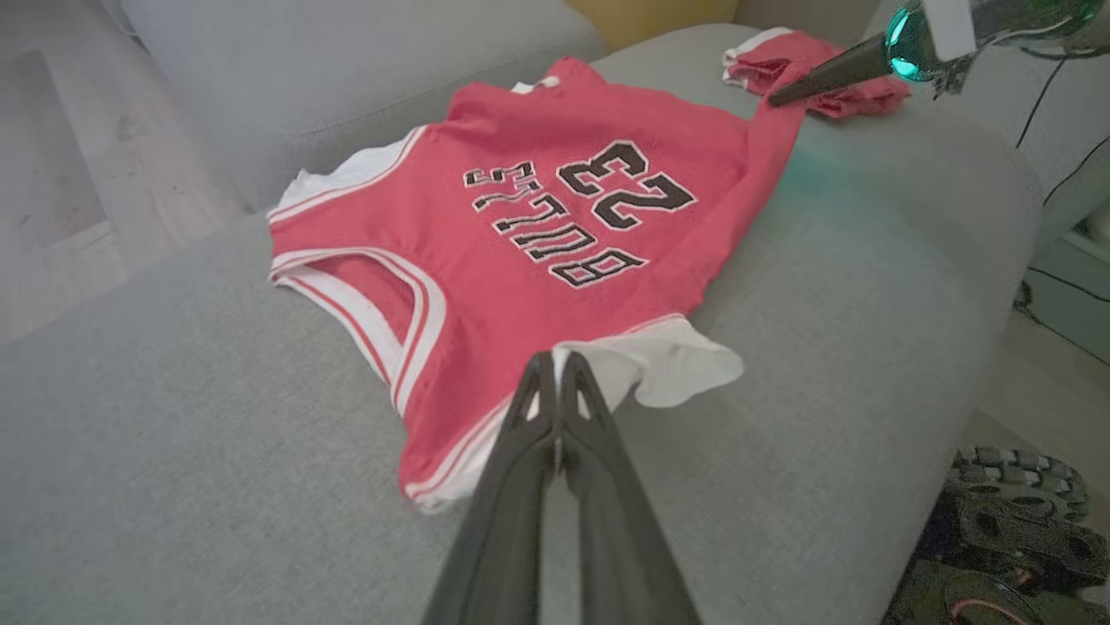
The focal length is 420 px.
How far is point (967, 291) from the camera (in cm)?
32.5
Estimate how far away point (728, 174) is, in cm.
34.9
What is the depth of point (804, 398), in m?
0.255
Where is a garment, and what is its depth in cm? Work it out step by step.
Position in the image: (525, 233)
Edge pixels: (354, 339), (790, 149)
Apparent span = sqrt((790 - 354)**2 + (339 - 149)**2) = 476 px
Real span ~ 33.5 cm
Depth = focal length * real span / apparent span = 420 * 33.5 / 476 = 29.6 cm
